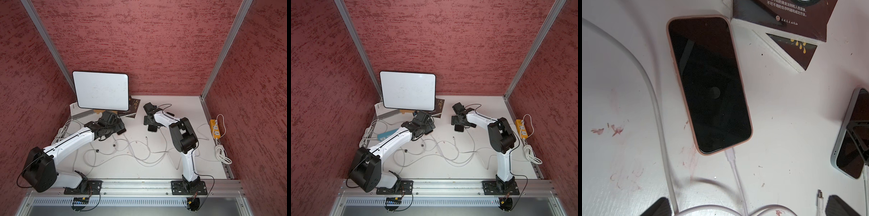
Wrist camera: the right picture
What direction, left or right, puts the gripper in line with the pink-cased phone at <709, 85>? left
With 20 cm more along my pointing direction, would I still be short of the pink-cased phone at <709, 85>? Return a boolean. false
